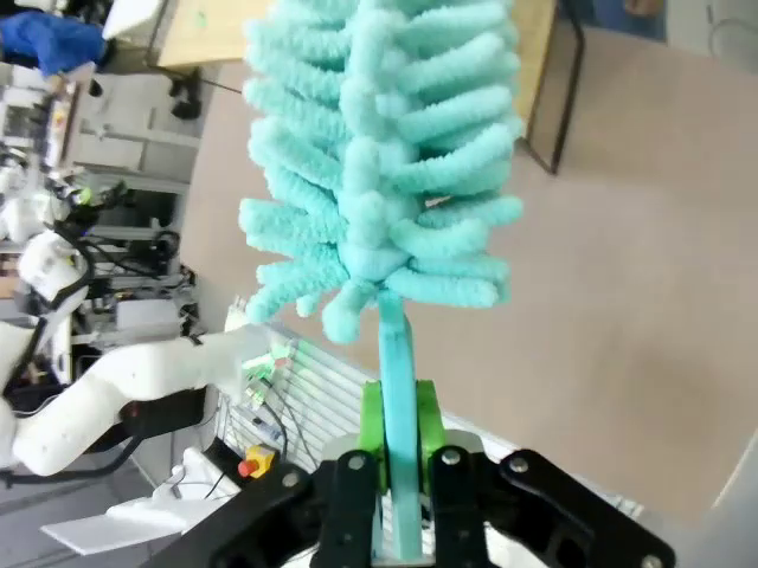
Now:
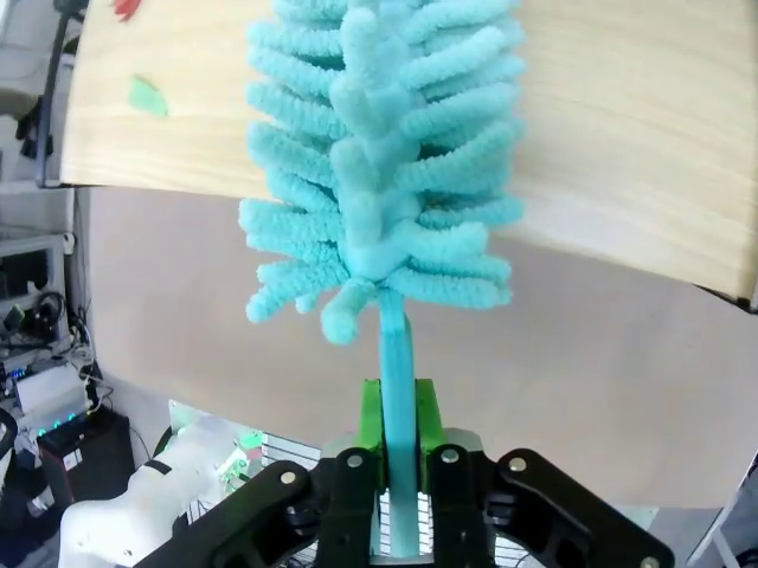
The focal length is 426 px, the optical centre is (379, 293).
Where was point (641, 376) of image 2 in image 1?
[597, 319]
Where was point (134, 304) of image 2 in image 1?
[215, 210]
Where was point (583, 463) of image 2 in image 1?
[531, 404]
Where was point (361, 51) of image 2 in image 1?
moved
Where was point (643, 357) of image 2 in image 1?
[600, 299]
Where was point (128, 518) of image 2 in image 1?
[148, 354]
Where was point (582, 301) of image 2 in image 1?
[540, 231]
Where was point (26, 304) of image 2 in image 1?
[146, 235]
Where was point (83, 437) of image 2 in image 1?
hidden
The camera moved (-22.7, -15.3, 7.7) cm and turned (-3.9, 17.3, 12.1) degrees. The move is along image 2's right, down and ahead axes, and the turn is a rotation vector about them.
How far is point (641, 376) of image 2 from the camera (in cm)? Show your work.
In image 1: (597, 319)
Lens distortion: too large to triangulate
Estimated depth ≈ 47.8 cm
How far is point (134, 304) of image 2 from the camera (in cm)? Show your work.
In image 1: (215, 210)
Lens distortion: too large to triangulate
Estimated depth ≈ 65.6 cm
